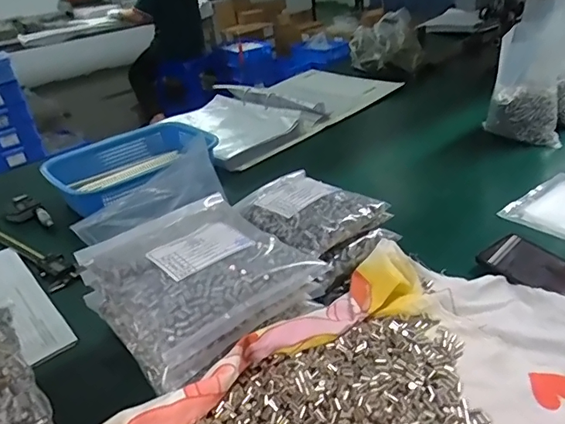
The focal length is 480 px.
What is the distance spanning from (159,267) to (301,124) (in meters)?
0.686

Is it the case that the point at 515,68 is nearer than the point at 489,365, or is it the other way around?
the point at 489,365

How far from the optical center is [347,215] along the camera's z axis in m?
0.592

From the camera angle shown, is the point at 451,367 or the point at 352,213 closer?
the point at 451,367

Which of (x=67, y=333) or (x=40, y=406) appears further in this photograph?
(x=67, y=333)

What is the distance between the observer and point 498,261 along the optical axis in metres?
0.589

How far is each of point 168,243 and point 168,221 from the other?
0.219 ft

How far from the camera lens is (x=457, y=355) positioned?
49.0 cm

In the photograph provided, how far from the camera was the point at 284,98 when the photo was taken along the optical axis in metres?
1.174

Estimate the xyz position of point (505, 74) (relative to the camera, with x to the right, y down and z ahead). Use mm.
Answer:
(443, -273, 927)

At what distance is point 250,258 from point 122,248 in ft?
0.505

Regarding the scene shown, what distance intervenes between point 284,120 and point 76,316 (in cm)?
62.5

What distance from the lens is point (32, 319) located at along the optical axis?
63.3 cm

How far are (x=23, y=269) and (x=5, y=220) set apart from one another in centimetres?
19.0

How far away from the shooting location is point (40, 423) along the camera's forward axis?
1.242 feet

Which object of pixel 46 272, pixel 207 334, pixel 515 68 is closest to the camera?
pixel 207 334

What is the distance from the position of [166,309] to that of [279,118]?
718 millimetres

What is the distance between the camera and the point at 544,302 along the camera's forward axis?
0.524m

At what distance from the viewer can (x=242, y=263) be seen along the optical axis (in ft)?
1.658

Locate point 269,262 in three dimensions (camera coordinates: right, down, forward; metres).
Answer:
(-0.013, 0.054, 0.511)

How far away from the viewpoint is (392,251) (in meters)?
0.573

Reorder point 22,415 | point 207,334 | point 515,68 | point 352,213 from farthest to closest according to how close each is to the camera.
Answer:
point 515,68 > point 352,213 > point 207,334 > point 22,415

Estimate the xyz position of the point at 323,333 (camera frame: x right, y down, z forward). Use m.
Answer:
(0.043, 0.127, 0.499)
